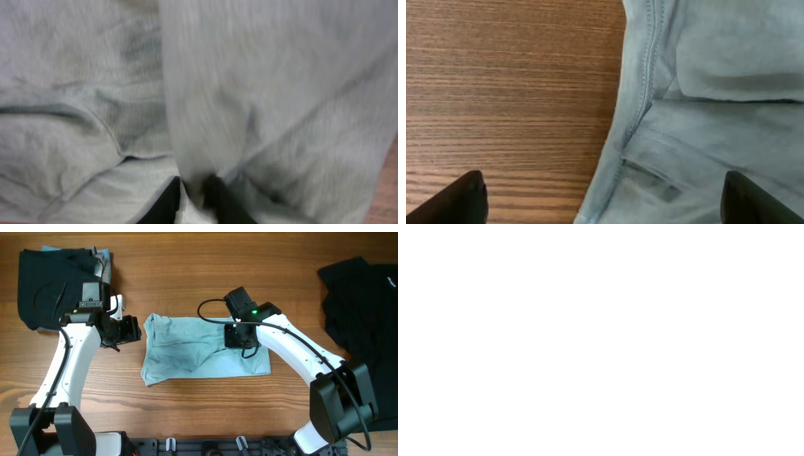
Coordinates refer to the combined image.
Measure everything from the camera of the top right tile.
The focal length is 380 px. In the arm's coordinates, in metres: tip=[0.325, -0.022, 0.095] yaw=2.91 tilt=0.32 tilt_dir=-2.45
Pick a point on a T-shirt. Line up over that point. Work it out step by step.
T-shirt: pixel (793, 79)
Going straight down, the gripper lands at: (566, 79)
Error right in the picture ≈ 0.139 m
Error up in the picture ≈ -0.007 m
Picture right, in the arm's axes = (cos(yaw), sin(yaw)) = (cos(2.91), sin(2.91)) = (-0.973, 0.230)
Picture up, in the arm's axes = (-sin(yaw), cos(yaw)) = (-0.230, -0.973)
Move = error right · picture right + error up · picture up = 0.139 · (-0.973, 0.230) + (-0.007) · (-0.230, -0.973) = (-0.134, 0.039) m
Target = tip + move = (0.325, -0.022) + (-0.134, 0.039) = (0.191, 0.017) m
Length of the move = √((-0.134)² + 0.039²) = 0.140 m
Lined up to begin with (within 0.02 m)? 0.140 ≥ 0.02, so no
